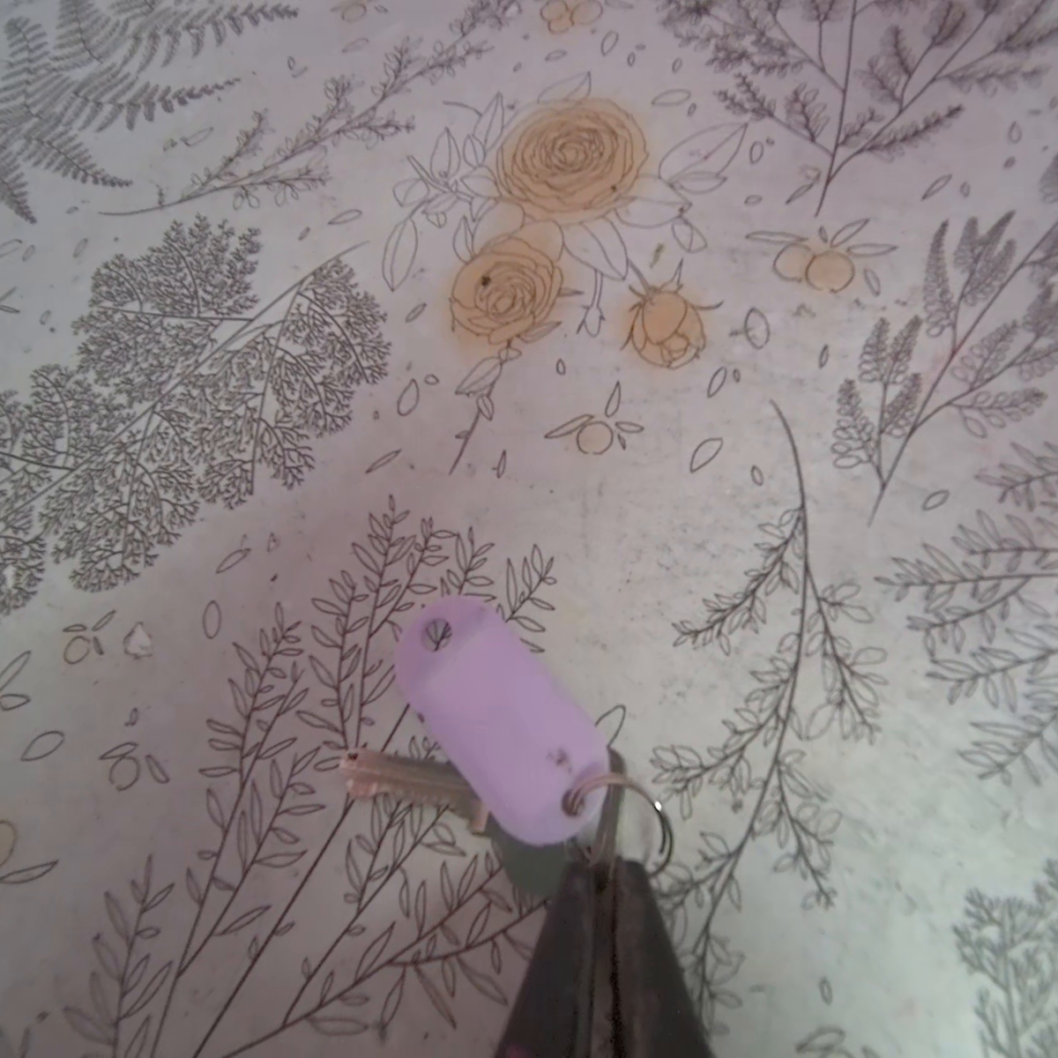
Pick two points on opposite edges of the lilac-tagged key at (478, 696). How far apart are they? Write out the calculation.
Physical size ≈ 4.9 cm
Edges: (412, 620), (595, 830)
Apparent size = √((595 − 412)² + (830 − 620)²) = 279 px
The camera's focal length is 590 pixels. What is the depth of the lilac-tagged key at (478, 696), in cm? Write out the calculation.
Depth = focal length × physical size / apparent size = 590 × 4.9 / 279 = 10.4 cm
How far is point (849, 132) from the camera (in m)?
0.145
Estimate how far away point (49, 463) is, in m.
0.140
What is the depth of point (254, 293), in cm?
14.9
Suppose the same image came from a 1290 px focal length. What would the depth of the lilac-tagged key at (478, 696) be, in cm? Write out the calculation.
Depth = focal length × physical size / apparent size = 1290 × 4.9 / 279 = 22.7 cm
